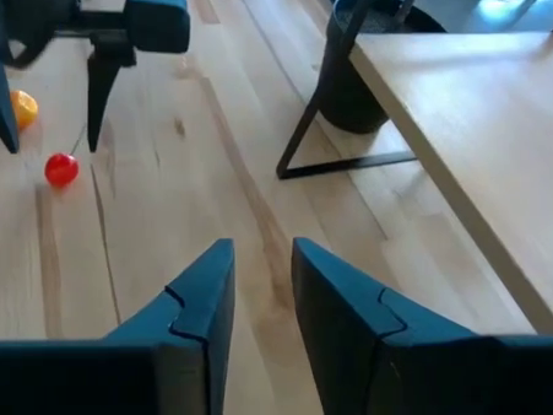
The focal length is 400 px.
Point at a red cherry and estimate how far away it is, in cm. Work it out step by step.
Position in the image: (61, 168)
Edge pixels: (61, 154), (61, 187)
Apparent span = 187 - 154 = 33 px
True span ~ 2.5 cm
Depth = focal length * true span / apparent span = 400 * 2.5 / 33 = 30.3 cm
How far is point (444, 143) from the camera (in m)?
0.207
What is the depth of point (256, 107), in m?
0.411
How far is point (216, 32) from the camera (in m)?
0.472
